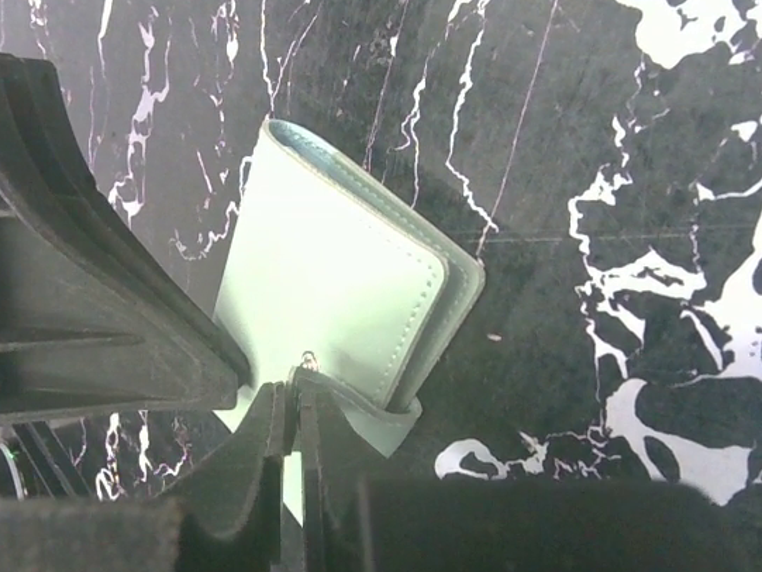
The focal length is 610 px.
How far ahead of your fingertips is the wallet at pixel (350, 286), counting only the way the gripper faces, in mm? About 23 mm.
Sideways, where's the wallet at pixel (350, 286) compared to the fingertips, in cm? Right 1.4 cm.
